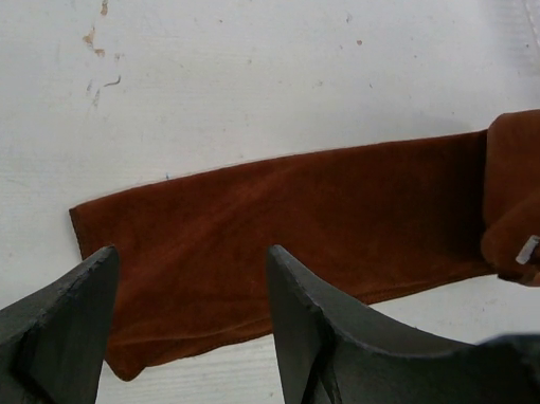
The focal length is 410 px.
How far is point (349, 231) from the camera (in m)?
0.382
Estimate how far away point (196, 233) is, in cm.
33.9
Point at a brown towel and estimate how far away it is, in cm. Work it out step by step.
Pixel: (516, 185)
Opposite edges: (514, 113), (514, 280)
Size in the image = 280 − 113 = 167 px
Real size ≈ 15.5 cm
Distance from the camera = focal length × real size ÷ size in the image = 410 × 15.5 ÷ 167 = 38.1 cm
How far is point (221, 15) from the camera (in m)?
0.382
